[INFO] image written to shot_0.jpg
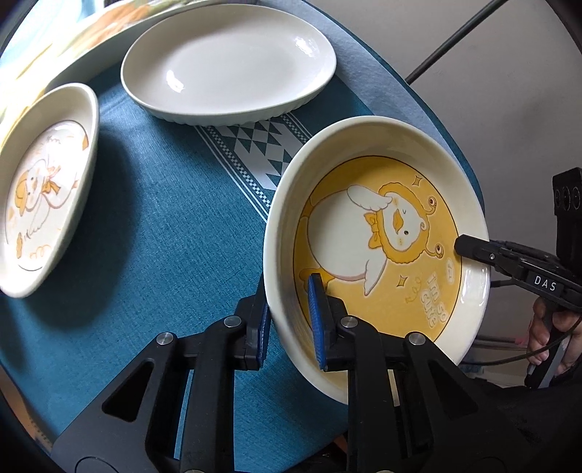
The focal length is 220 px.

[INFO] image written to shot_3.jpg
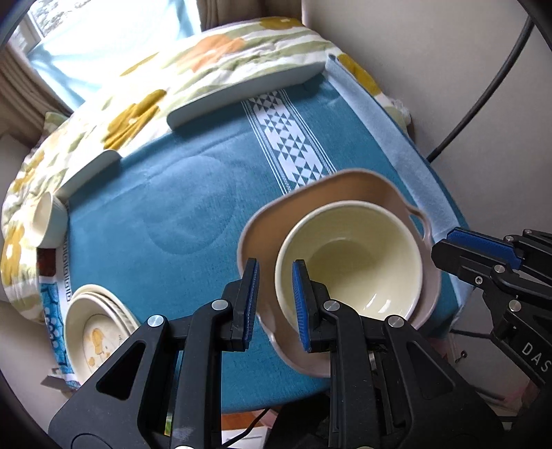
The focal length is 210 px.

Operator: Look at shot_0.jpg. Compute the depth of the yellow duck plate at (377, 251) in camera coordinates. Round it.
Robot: About 0.14 m.
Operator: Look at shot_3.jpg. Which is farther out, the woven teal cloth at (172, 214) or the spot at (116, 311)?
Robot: The more distant is the woven teal cloth at (172, 214).
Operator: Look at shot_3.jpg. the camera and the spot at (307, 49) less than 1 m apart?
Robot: yes
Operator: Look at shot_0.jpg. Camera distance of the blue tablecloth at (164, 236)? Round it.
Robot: Around 0.12 m.
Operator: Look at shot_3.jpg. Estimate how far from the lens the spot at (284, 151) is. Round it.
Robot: That's 0.27 m.
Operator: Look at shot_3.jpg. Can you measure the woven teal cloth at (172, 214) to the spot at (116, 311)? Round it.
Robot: Just about 0.14 m.
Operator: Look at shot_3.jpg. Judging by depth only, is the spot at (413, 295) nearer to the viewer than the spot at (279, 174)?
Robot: yes
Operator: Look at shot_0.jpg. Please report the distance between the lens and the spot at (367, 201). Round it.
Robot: Its depth is about 0.14 m.
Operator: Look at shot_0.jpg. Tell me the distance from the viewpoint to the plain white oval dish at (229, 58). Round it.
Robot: I'd say 0.14 m.
